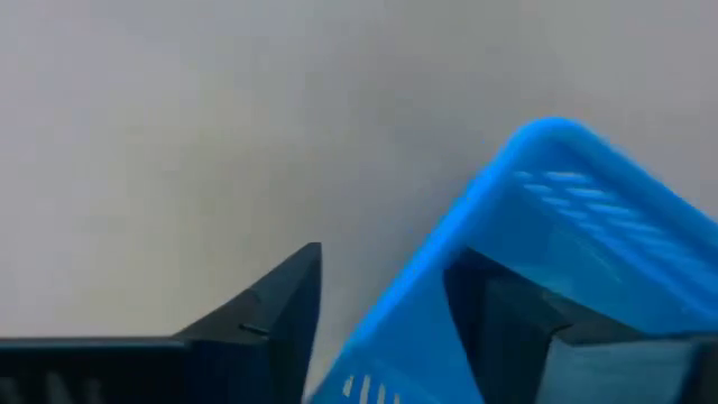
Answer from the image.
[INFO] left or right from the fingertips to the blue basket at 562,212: Right
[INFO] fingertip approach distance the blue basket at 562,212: 11 millimeters
